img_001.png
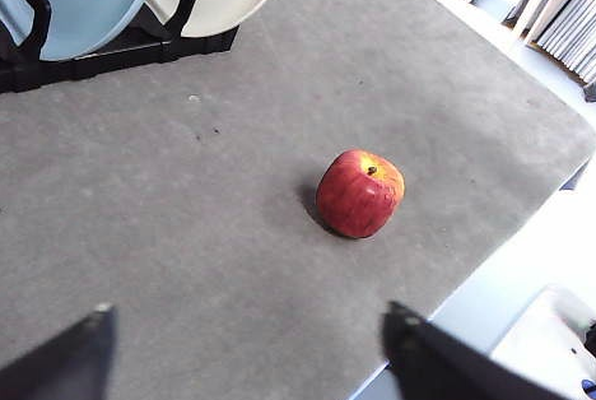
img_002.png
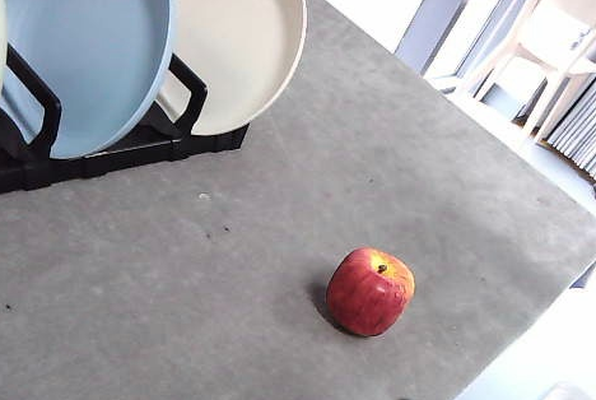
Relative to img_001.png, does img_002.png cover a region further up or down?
up
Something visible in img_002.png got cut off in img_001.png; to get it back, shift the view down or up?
up
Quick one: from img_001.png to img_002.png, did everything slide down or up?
down
